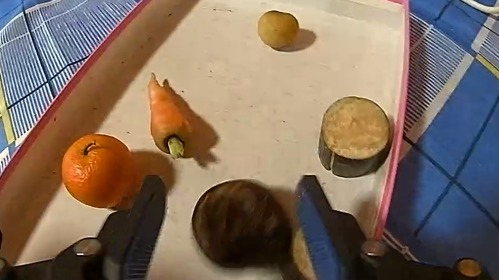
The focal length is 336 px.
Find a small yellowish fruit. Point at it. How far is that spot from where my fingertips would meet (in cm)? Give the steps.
Where the fingertips would meet: at (233, 184), depth ≈ 12.9 cm
Small yellowish fruit: at (277, 29), depth ≈ 21.3 cm
Forward = object depth − fingertip depth = 21.3 − 12.9 = 8.4 cm
Right of the fingertips ≈ 2.9 cm
Down from the fingertips ≈ -7.7 cm
Total distance = √(forward² + right² + down²) = √(8.4² + 2.9² + (-7.7)²) = 11.8 cm
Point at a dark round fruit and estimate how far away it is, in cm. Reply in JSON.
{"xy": [241, 221], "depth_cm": 13.2}
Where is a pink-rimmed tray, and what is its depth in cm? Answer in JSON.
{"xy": [399, 95], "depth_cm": 16.4}
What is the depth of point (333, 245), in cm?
7.8
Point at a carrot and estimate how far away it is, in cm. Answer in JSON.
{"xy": [169, 118], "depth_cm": 17.6}
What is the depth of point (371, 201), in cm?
15.1
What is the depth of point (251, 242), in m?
0.127
